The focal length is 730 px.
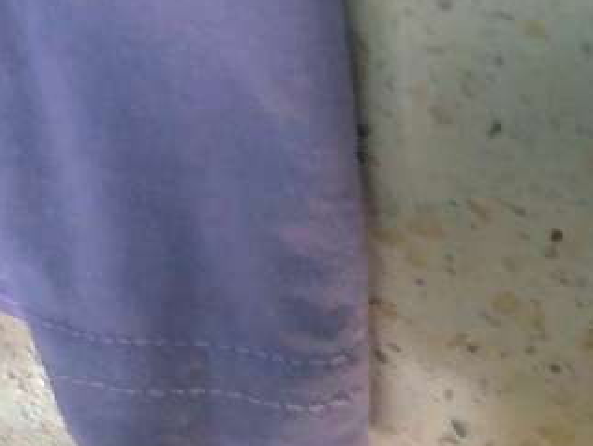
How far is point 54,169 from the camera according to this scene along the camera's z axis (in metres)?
0.102

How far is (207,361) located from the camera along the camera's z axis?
0.327 feet

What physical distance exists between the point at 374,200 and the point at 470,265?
14mm

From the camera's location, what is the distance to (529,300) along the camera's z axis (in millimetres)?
84

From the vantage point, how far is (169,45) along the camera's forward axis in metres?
0.092

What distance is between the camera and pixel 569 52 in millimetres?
70

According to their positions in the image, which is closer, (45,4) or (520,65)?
(520,65)

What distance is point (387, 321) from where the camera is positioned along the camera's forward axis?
9.7cm

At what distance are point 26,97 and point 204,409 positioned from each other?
5.2 centimetres

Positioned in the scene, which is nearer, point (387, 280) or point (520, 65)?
point (520, 65)

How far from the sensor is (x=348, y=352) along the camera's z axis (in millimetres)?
94

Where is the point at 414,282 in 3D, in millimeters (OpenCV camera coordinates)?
(15, 7, 92)

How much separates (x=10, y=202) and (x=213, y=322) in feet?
0.118

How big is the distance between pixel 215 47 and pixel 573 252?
0.154ft

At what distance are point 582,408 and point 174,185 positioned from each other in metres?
0.057

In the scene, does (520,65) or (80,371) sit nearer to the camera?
(520,65)

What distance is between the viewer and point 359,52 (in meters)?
0.083

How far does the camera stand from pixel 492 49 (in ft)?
0.244

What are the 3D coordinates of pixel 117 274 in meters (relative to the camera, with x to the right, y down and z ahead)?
(-0.025, 0.007, 0.100)

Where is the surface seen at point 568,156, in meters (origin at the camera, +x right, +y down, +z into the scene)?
(0.027, -0.007, 0.075)
